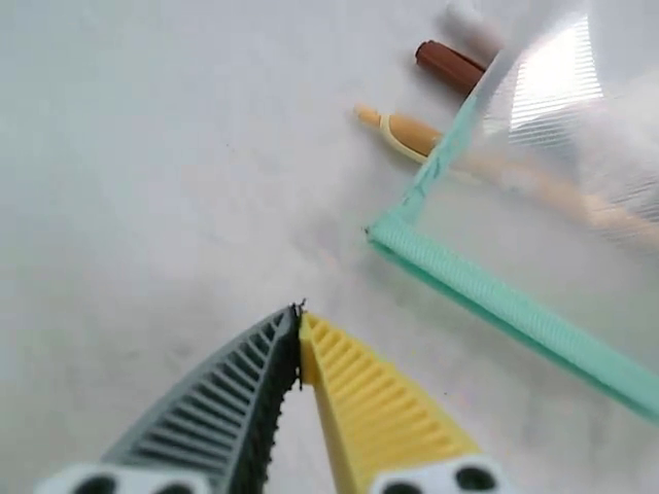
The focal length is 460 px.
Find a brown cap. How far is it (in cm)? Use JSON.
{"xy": [451, 65], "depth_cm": 19.0}
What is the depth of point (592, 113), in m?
0.190
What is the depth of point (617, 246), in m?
0.178
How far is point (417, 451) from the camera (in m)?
0.084
